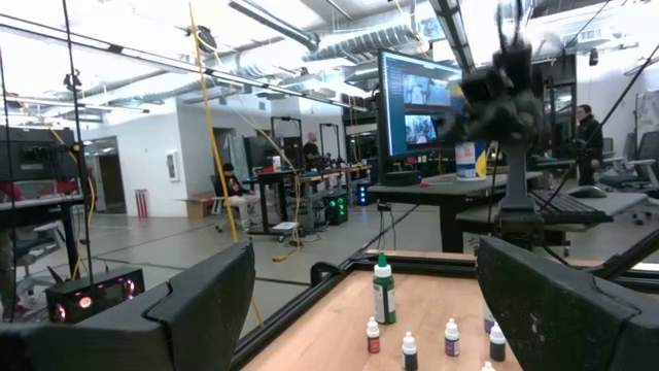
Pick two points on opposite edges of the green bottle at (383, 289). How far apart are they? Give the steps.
Real span ≈ 11.7 cm
Edges: (382, 253), (385, 324)
Apparent span = √((385 − 382)² + (324 − 253)²) = 71 px
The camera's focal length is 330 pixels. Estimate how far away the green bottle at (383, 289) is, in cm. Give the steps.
Depth = focal length × real span ÷ apparent span = 330 × 11.7 ÷ 71 = 54.4 cm
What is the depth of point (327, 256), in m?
3.555
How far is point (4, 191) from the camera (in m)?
2.050
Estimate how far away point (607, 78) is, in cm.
441.2
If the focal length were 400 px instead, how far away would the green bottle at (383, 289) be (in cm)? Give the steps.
Depth = focal length × real span ÷ apparent span = 400 × 11.7 ÷ 71 = 65.9 cm
